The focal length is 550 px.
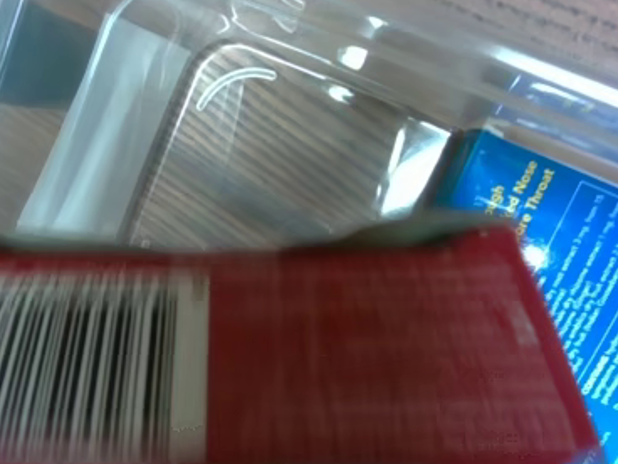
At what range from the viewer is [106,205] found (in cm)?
21.0

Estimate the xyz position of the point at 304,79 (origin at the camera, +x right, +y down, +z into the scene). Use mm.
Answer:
(-2, -54, 195)

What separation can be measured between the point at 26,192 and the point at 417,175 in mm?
155

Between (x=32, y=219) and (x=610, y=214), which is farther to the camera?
(x=32, y=219)

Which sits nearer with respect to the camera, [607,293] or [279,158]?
[607,293]

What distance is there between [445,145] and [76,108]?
0.457ft

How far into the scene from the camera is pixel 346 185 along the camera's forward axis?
0.200 m

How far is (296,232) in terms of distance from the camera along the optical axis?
20.5 cm

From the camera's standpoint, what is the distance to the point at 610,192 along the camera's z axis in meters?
0.171

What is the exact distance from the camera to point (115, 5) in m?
0.196

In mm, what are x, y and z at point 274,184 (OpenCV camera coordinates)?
(-13, -18, 202)

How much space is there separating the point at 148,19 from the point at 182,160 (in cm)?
5.4

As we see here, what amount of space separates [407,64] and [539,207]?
0.063 metres

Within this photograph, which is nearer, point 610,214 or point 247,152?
point 610,214

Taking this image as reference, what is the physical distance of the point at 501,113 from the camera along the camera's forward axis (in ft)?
0.627

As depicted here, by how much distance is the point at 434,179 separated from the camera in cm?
19.5

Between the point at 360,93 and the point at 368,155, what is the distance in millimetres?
22

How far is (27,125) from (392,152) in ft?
0.473

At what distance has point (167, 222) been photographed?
0.209 m

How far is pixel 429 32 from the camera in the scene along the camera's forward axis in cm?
18.9

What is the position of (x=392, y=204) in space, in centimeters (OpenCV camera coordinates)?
(2.8, -1.0, 19.9)
